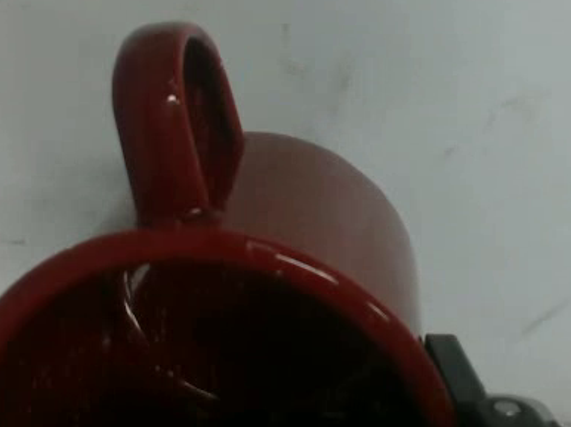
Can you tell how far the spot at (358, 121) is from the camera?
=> Looks like 29.9 centimeters.
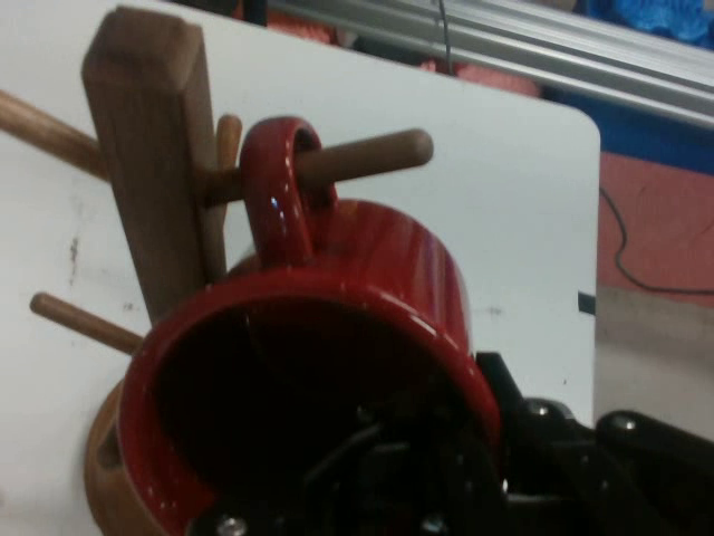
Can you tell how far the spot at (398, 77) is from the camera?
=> Looks like 61.8 centimeters.
